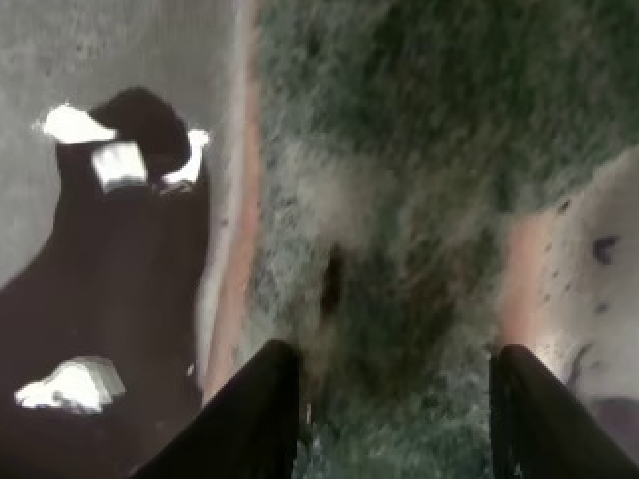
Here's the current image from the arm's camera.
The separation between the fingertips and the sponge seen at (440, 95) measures 0.044 m.
